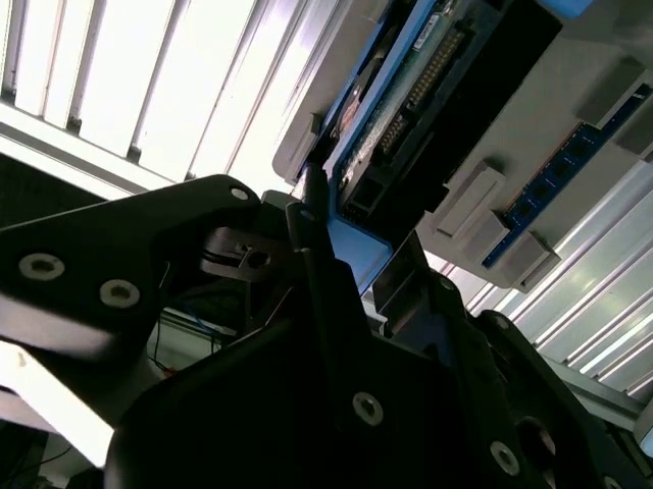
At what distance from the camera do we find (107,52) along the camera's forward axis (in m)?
0.24

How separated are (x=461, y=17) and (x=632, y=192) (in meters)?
0.25

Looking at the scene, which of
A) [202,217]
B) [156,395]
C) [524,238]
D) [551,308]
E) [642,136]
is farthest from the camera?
[551,308]

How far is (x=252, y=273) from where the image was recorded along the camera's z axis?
10.9cm

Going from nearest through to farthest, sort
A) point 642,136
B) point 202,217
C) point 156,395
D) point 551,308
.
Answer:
1. point 156,395
2. point 202,217
3. point 642,136
4. point 551,308

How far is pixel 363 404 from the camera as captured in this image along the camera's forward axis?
66 millimetres

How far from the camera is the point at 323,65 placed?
23.2cm

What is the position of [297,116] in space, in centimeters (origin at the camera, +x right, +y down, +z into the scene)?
(-1.7, -7.6, 24.7)

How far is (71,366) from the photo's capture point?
6.6cm

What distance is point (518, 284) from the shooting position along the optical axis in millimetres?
283

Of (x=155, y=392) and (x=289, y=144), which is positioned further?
(x=289, y=144)

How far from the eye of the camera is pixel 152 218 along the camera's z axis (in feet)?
0.29

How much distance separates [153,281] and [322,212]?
5.9cm

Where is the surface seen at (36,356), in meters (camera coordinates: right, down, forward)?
(-0.047, 0.019, 0.065)

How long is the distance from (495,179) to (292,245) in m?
0.19

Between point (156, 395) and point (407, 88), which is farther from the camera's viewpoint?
point (407, 88)

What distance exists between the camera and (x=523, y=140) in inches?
9.89

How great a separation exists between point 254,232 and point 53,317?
0.187 ft

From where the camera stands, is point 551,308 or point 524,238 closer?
point 524,238

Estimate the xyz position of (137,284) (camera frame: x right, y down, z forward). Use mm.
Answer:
(-33, 8, 71)

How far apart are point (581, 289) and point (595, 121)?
15.0cm

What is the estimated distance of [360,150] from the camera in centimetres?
12.8

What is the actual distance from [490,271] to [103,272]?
28.5 cm
